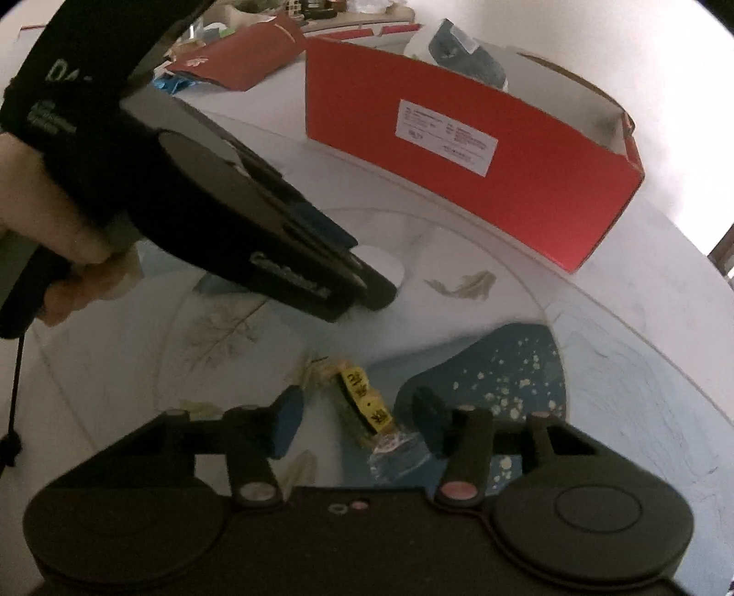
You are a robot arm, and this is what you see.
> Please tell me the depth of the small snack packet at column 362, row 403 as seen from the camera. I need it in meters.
It's roughly 0.158 m from the lens.
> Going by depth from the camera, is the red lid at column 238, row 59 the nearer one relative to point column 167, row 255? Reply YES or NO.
NO
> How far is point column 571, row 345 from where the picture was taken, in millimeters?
The camera is 203 mm from point column 571, row 345.
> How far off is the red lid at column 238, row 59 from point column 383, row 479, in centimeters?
Roughly 56.2 cm in a straight line.
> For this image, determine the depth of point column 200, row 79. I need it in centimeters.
It's roughly 37.6 cm from the lens.
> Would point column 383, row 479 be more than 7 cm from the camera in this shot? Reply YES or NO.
YES
